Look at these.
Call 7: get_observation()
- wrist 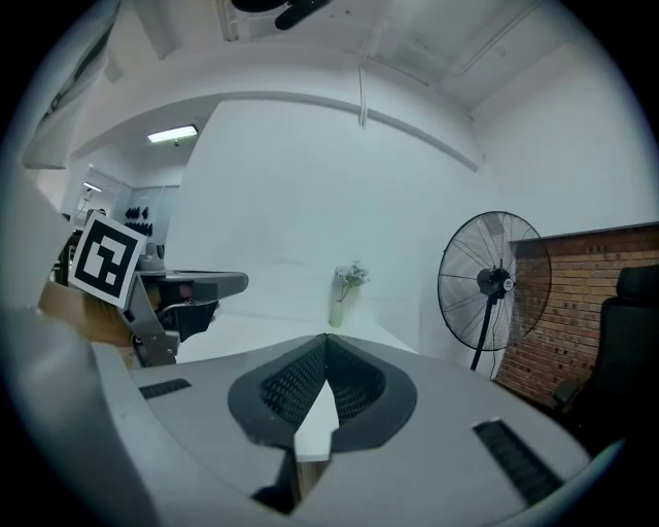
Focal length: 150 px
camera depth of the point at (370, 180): 84.5 cm
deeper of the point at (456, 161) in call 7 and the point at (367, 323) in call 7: the point at (456, 161) in call 7
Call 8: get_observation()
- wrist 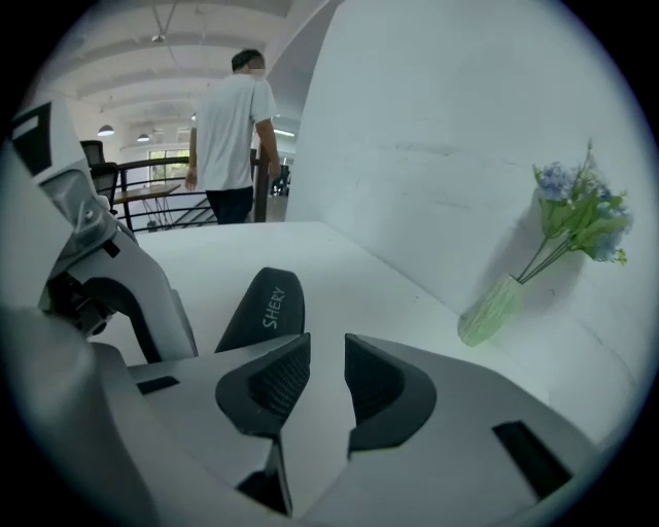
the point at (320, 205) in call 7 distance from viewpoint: 78.5 cm
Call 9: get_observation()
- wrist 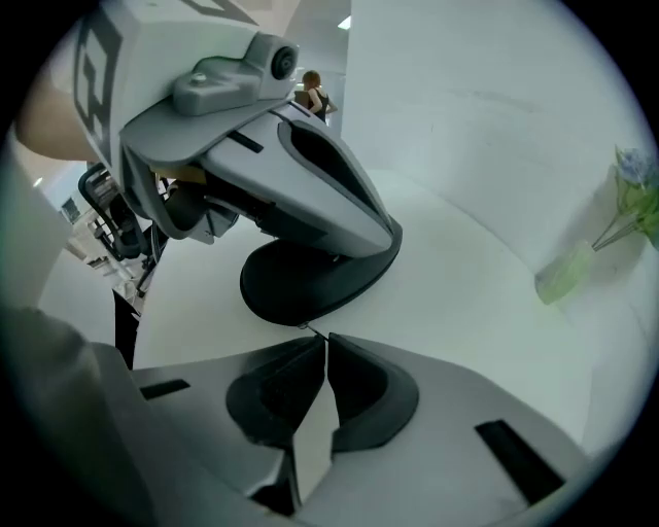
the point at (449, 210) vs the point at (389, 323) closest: the point at (389, 323)
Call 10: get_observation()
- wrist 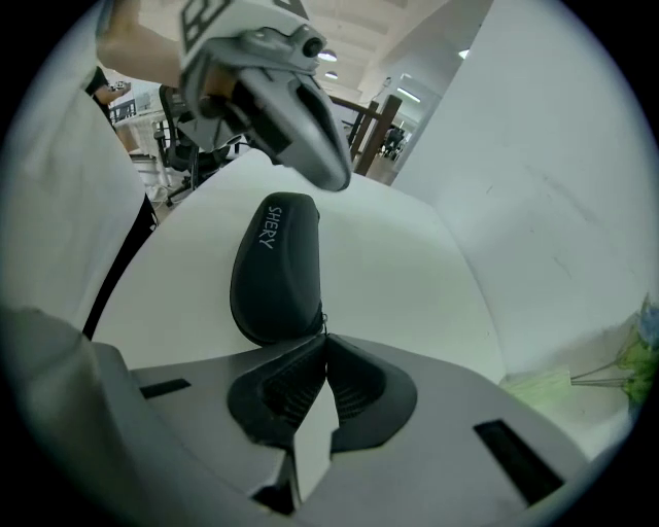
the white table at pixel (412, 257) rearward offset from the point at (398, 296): 6.0 cm
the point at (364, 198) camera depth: 33.5 cm
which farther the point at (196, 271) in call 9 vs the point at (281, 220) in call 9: the point at (196, 271) in call 9
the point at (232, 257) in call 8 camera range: 28.1 cm
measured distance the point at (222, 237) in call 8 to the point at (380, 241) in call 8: 40.0 cm
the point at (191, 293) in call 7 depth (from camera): 11.8 cm
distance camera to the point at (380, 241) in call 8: 39.0 cm
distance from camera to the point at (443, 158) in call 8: 23.4 cm
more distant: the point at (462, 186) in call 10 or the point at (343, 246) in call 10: the point at (462, 186) in call 10
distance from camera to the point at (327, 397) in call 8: 11.9 cm
